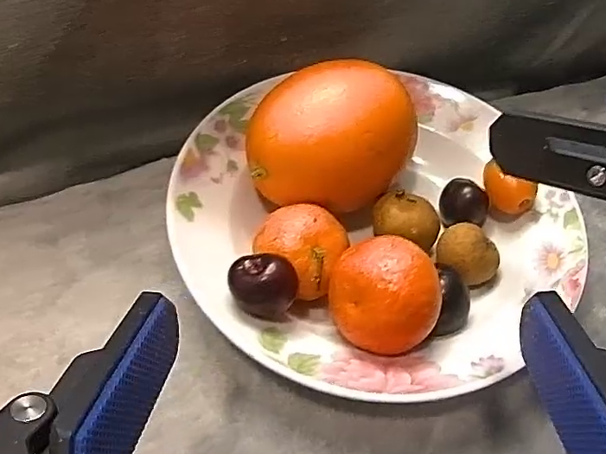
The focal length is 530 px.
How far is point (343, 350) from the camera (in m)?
0.180
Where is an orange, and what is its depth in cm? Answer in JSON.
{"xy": [328, 138], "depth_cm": 20.3}
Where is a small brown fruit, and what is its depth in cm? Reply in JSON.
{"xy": [462, 247], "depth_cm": 21.4}
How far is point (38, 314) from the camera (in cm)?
18.2
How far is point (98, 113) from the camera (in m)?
0.228
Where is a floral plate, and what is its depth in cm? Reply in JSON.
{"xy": [218, 208], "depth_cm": 21.6}
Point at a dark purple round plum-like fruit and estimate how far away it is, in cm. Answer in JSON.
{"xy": [261, 283], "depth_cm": 17.1}
